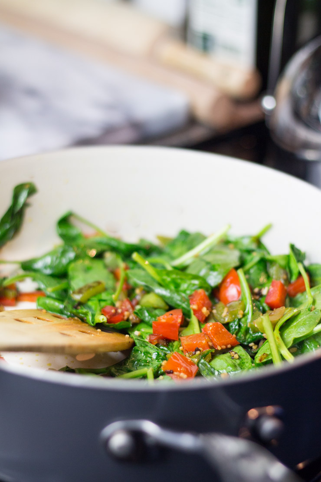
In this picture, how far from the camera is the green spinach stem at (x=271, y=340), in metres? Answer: That's 0.426 metres.
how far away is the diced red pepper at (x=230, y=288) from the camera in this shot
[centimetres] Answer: Roughly 48.3 centimetres.
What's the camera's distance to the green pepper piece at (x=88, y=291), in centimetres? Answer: About 48.9 centimetres.
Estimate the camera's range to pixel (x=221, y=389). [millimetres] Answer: It's 326 millimetres away.
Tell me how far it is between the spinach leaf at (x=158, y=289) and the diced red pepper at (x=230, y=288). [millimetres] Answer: 48 millimetres or so.
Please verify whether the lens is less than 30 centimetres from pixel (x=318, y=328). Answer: No.
